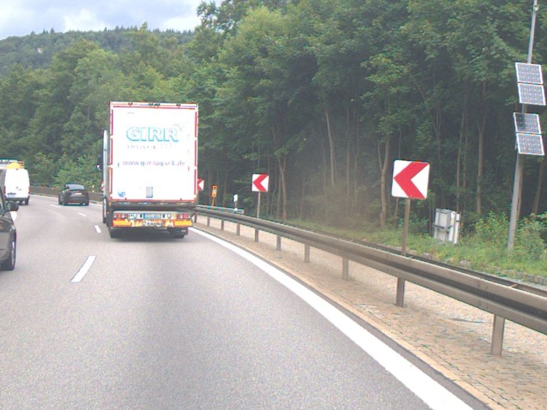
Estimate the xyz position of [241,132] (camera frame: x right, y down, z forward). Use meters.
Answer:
(-2.39, -5.26, 71.43)

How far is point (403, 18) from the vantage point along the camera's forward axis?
146 feet

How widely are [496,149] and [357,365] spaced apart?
40.0 meters

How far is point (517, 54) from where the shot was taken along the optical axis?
112ft

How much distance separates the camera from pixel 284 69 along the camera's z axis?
58830mm

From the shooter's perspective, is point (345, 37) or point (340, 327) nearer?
point (340, 327)

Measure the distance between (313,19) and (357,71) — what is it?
5.65m

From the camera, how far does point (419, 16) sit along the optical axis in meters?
38.6

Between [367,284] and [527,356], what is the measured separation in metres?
7.70

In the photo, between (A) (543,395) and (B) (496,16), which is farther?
(B) (496,16)

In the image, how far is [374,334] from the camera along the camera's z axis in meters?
10.6

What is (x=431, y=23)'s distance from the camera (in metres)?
39.3

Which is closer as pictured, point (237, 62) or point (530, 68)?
point (530, 68)

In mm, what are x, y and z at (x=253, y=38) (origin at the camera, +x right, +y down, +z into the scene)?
(-1329, -10409, 62095)

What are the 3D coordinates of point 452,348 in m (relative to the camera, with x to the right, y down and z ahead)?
(1.87, 1.43, 9.99)

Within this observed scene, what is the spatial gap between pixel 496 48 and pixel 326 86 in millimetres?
15558

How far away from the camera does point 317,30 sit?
46613 millimetres

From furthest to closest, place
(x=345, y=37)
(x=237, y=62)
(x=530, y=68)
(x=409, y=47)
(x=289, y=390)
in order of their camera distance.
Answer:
(x=237, y=62) > (x=345, y=37) > (x=409, y=47) > (x=530, y=68) > (x=289, y=390)

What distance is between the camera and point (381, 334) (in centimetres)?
1047

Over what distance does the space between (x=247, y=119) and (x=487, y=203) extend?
32741 mm

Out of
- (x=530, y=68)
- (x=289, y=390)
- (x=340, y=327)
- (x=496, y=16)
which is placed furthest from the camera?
(x=496, y=16)

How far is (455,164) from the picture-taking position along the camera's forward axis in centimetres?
4593

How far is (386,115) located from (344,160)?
5.51m
